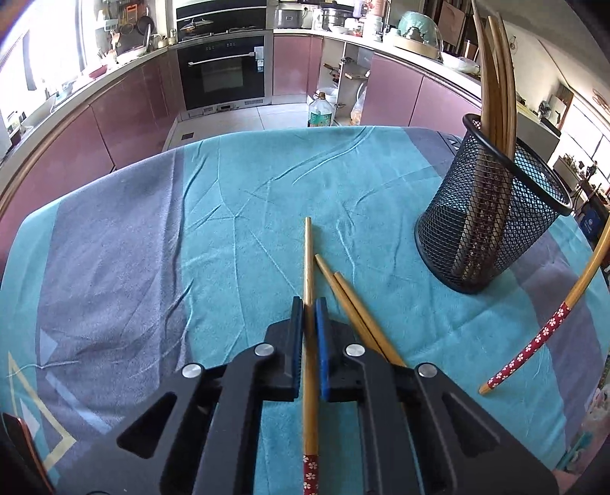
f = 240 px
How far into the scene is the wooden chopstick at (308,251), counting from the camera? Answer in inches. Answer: 5.7
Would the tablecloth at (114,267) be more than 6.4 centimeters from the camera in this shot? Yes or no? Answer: yes
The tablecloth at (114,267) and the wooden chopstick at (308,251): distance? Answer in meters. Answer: 0.142
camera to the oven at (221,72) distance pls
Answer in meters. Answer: 1.528
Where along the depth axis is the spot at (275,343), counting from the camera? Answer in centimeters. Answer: 8.7
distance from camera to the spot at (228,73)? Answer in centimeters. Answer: 155.4
